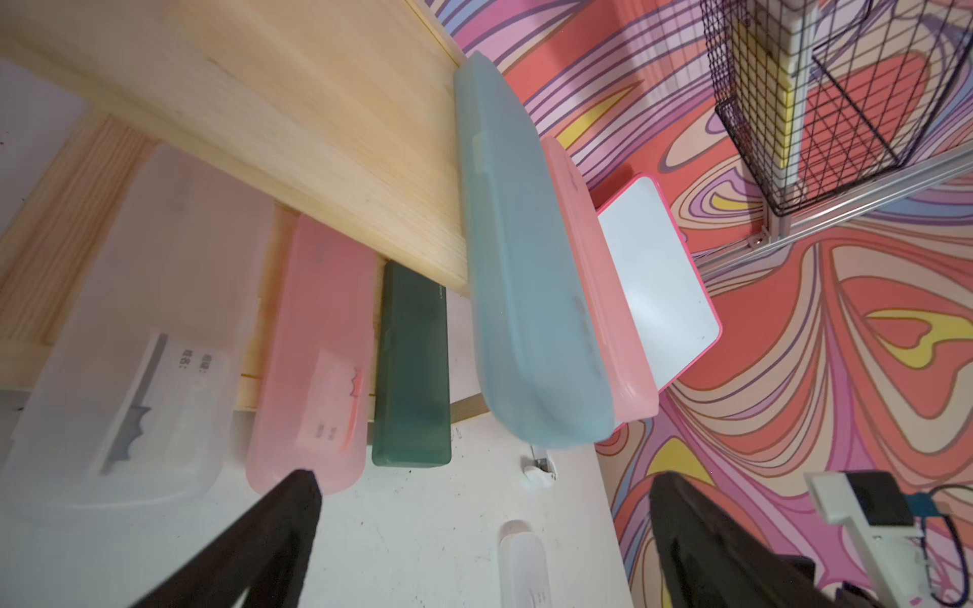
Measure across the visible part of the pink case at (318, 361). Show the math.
Actual size ≈ 7.4 cm
Edges: (268, 351), (370, 372)
Apparent size = sqrt((370 - 268)^2 + (372 - 351)^2) = 104 px
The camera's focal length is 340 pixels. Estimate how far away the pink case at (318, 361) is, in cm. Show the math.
Depth = focal length * actual size / apparent size = 340 * 7.4 / 104 = 24.2 cm
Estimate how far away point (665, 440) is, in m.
0.687
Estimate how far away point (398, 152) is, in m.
0.127
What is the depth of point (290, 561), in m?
0.084
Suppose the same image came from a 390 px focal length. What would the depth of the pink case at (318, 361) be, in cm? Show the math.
Depth = focal length * actual size / apparent size = 390 * 7.4 / 104 = 27.8 cm
